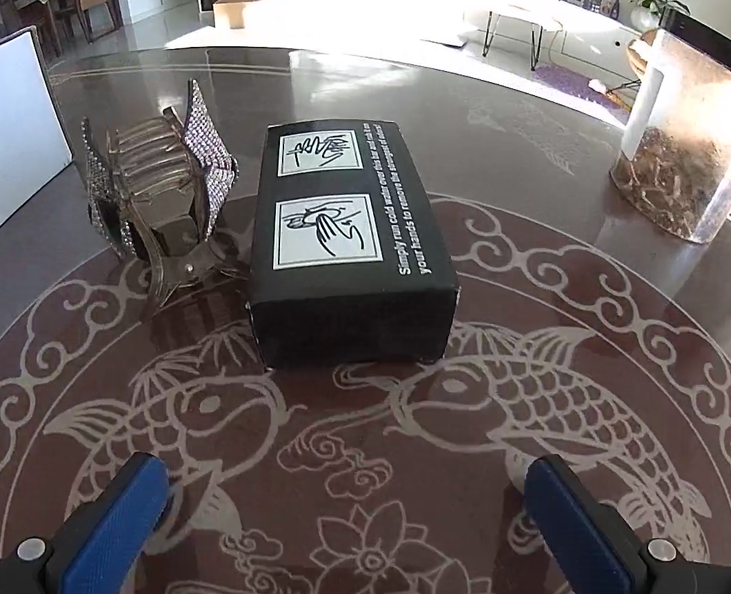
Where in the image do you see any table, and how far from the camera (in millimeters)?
(x=578, y=151), 250 millimeters
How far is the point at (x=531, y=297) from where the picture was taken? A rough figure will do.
158 millimeters.
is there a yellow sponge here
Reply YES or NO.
NO.
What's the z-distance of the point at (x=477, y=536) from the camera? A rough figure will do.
100 millimeters.
